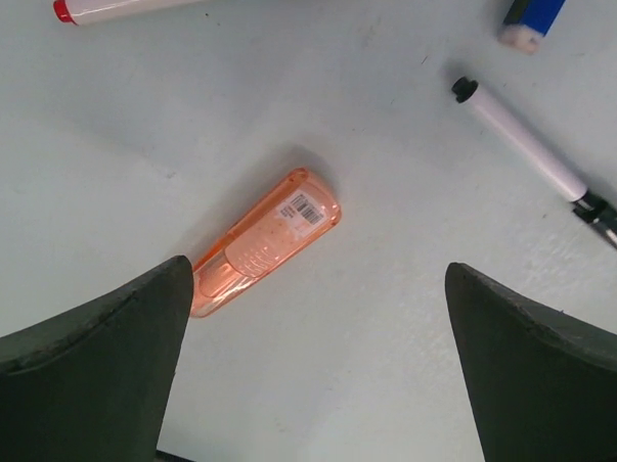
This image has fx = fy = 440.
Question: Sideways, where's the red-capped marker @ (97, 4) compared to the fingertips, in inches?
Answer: Left 2.8 inches.

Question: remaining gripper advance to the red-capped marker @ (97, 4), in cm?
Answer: 6.1 centimeters.

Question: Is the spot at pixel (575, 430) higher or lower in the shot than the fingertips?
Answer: Lower.

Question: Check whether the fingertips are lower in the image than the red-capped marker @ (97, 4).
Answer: Yes.

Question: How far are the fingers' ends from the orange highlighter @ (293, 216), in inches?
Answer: 1.2 inches.

